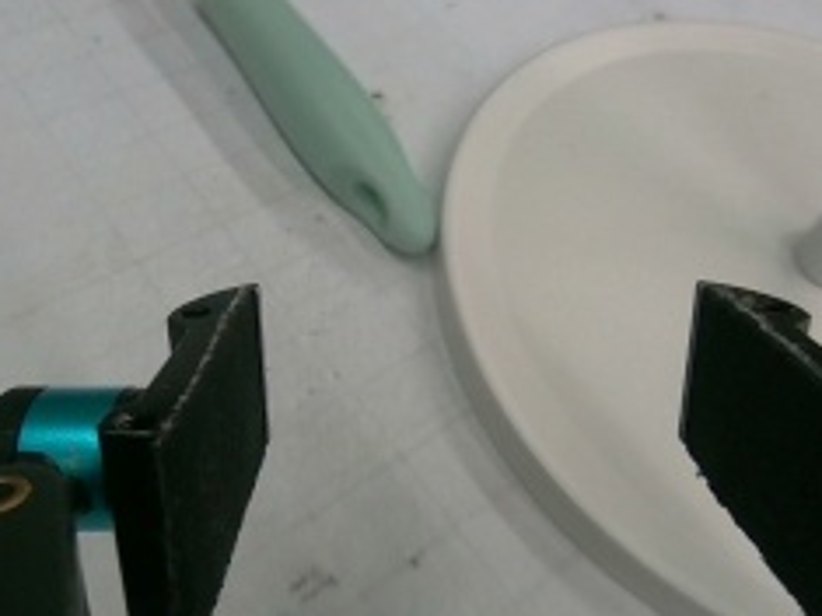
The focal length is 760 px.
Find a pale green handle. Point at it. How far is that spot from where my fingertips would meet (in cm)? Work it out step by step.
Where the fingertips would meet: pixel (458, 354), depth ~ 11.2 cm
Pale green handle: pixel (313, 96), depth ~ 20.6 cm
Forward = object depth - fingertip depth = 20.6 - 11.2 = 9.4 cm
Right of the fingertips ~ -3.2 cm
Down from the fingertips ~ -6.4 cm
Distance = sqrt(forward**2 + right**2 + down**2) = sqrt(9.4**2 + (-3.2)**2 + (-6.4)**2) = 11.8 cm
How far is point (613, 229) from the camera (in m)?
0.201
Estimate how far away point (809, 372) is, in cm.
7.8
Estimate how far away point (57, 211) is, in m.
0.196
